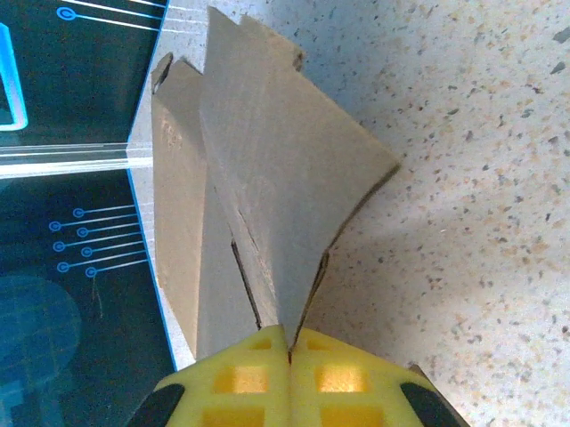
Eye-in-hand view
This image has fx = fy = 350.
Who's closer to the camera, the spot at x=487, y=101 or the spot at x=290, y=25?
the spot at x=487, y=101
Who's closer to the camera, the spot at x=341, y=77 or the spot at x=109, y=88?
the spot at x=341, y=77
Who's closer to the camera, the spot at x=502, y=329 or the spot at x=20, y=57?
the spot at x=502, y=329
